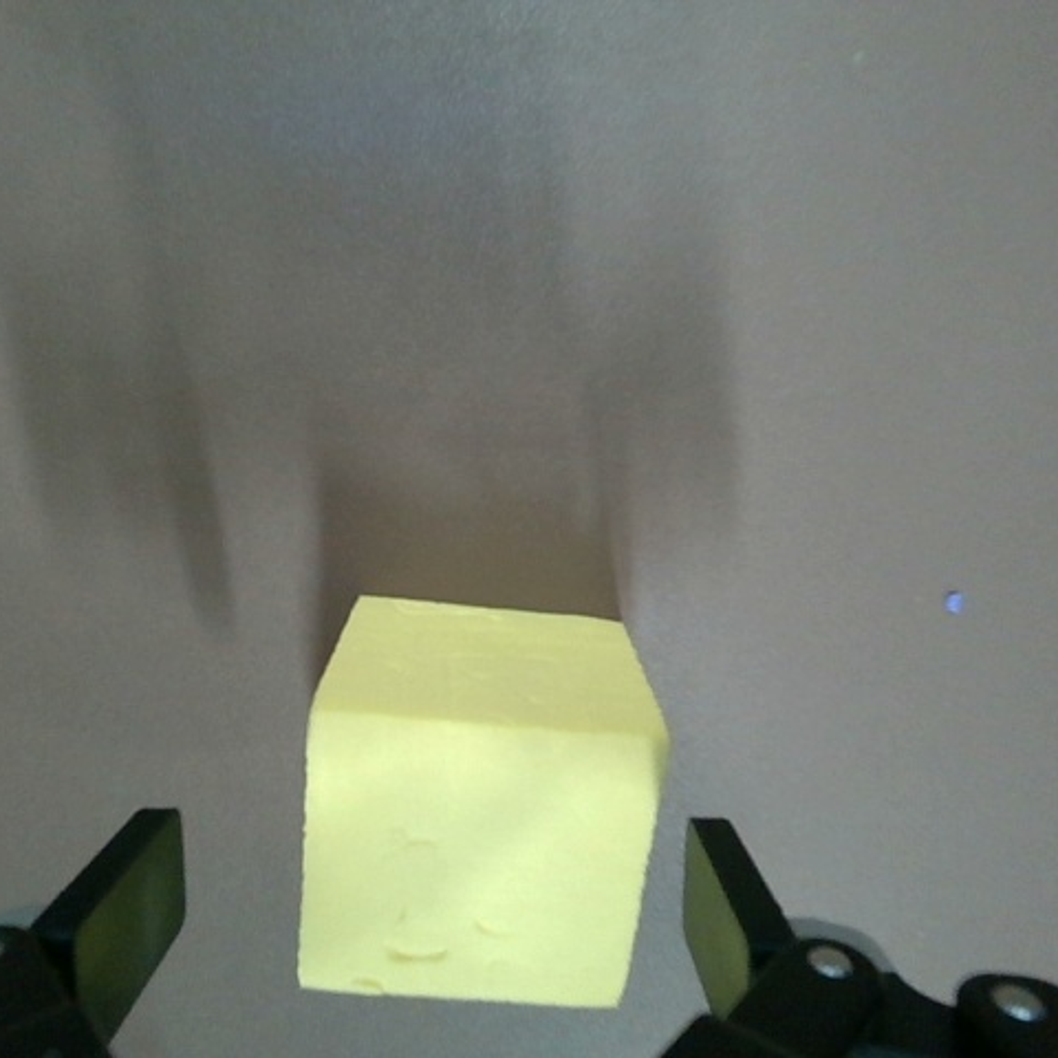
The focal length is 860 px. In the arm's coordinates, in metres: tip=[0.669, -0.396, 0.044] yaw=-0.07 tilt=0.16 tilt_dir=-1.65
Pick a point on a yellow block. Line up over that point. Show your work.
Yellow block: at (490, 743)
Where the gripper would land: (436, 861)
Offset right in the picture ~ 0.011 m
Offset up in the picture ~ 0.030 m
Picture right, in the arm's axes = (cos(yaw), sin(yaw)) = (cos(-0.07), sin(-0.07)) = (0.998, -0.070)
Picture up, in the arm's axes = (-sin(yaw), cos(yaw)) = (0.070, 0.998)
Move = offset right * picture right + offset up * picture up = 0.011 * (0.998, -0.070) + 0.030 * (0.070, 0.998) = (0.013, 0.029) m
Goal = tip + move = (0.669, -0.396) + (0.013, 0.029) = (0.682, -0.367) m
Length of the move = sqrt(0.013**2 + 0.029**2) = 0.032 m
Lined up already (within 0.02 m)? 0.032 >= 0.02, so no
